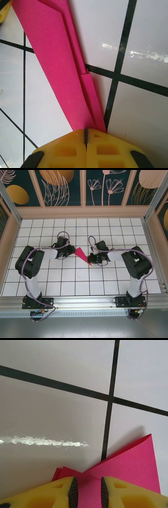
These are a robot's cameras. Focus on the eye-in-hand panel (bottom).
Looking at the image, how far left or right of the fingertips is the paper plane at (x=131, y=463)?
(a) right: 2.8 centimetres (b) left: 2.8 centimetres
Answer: (a) right: 2.8 centimetres
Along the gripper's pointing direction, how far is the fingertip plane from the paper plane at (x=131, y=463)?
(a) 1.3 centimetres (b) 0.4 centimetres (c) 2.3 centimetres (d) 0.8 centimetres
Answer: (c) 2.3 centimetres
